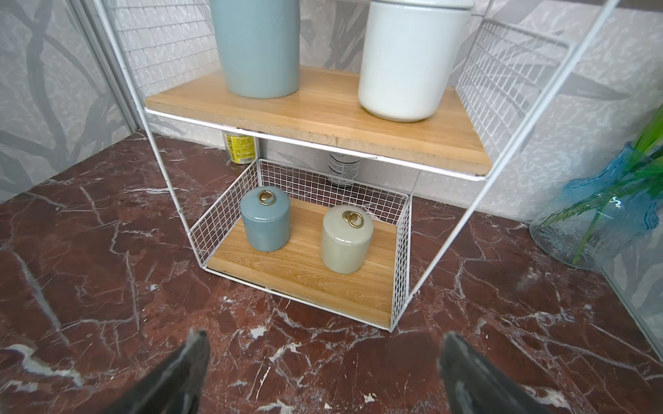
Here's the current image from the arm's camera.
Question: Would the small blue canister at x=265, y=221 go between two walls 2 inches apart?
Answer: No

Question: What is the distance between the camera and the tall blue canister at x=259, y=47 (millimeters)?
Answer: Roughly 208 millimeters

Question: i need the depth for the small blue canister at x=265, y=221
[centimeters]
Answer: Roughly 34.3 centimeters

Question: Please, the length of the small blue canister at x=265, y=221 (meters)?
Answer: Roughly 0.101 meters

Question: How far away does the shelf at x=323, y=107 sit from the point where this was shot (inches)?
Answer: Roughly 8.8 inches

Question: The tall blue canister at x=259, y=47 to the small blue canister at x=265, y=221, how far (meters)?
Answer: Roughly 0.205 meters

